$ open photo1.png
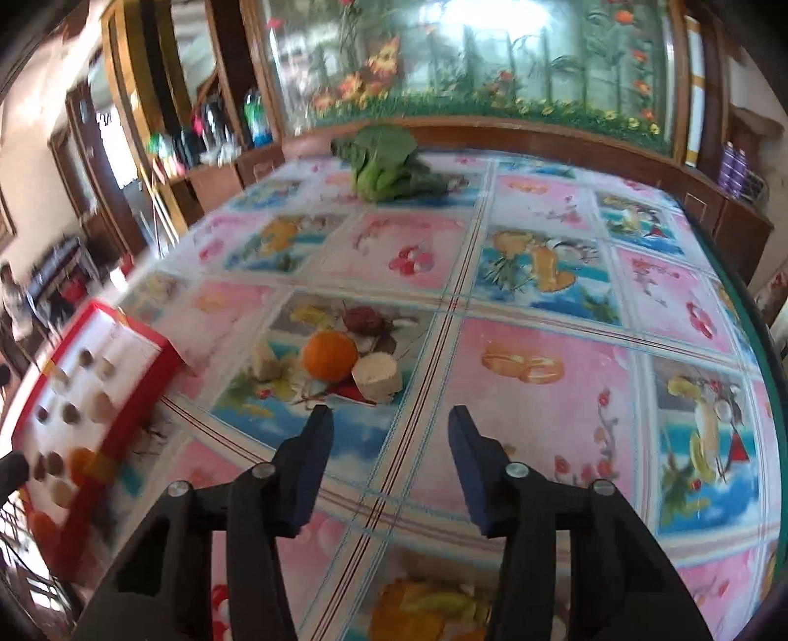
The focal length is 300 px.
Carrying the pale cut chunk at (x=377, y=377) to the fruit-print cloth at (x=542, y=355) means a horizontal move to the right in the frame.
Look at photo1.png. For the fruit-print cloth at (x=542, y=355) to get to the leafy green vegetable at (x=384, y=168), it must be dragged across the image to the left.
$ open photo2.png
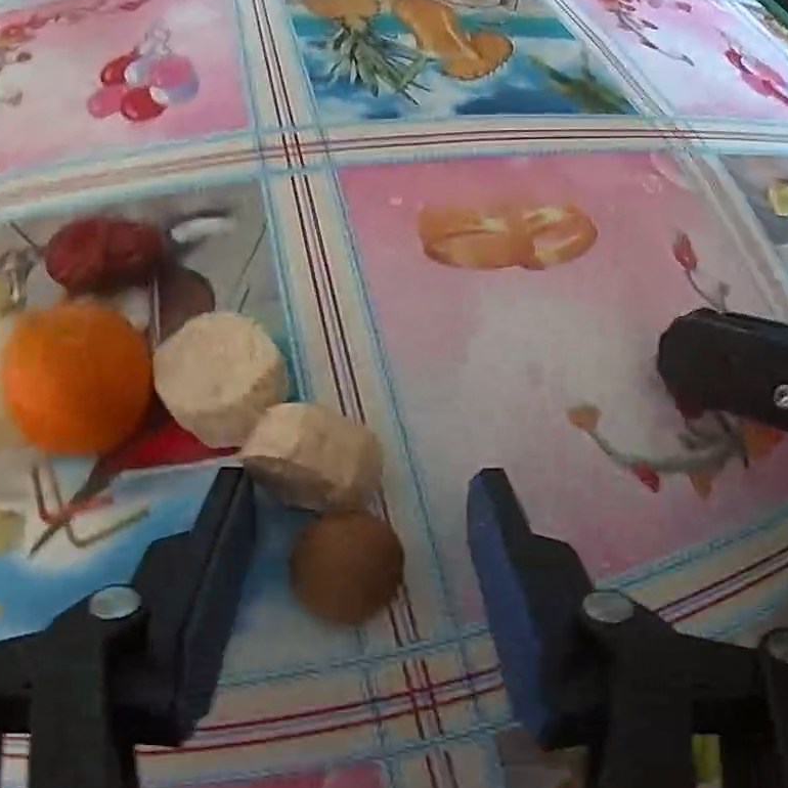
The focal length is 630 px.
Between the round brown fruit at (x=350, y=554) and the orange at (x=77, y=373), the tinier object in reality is the round brown fruit.
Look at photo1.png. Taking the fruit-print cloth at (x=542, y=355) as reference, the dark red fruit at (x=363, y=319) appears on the left side in the photo.
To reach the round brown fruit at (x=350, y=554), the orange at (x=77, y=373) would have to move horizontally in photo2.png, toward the right.
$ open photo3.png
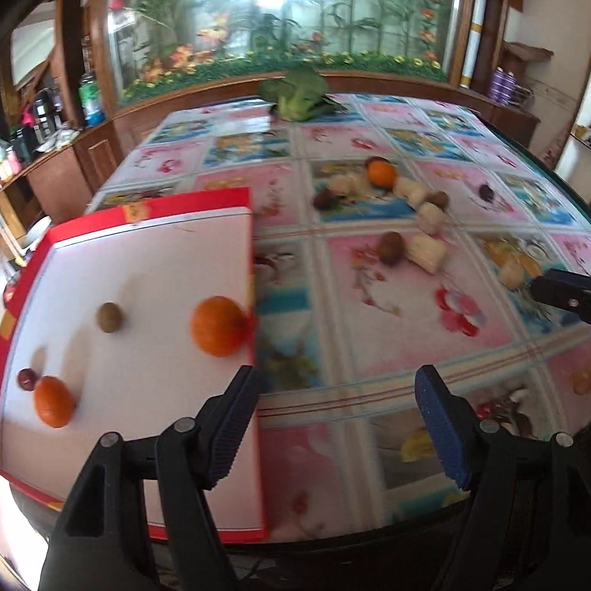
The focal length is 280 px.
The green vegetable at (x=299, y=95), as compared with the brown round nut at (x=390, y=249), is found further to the left in the image.
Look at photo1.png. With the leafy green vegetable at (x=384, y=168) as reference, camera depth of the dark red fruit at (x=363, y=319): closer.
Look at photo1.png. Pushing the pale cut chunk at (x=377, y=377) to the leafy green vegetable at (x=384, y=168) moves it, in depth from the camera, farther
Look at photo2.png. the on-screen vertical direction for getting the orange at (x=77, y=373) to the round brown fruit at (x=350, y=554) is down
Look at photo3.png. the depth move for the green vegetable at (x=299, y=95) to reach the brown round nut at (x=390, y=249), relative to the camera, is closer
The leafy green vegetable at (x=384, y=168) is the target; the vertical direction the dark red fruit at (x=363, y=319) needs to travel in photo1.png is up.
